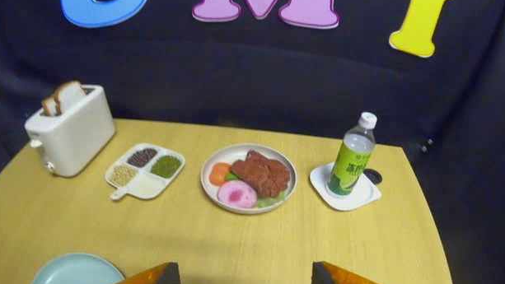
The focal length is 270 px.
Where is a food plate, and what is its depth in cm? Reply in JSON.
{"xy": [235, 151], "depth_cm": 65.1}
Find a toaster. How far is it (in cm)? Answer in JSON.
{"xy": [70, 135], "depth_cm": 51.8}
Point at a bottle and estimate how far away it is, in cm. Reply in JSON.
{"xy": [360, 141], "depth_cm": 43.9}
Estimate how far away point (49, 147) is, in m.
0.484
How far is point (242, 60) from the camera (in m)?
0.626
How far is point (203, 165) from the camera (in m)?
0.630
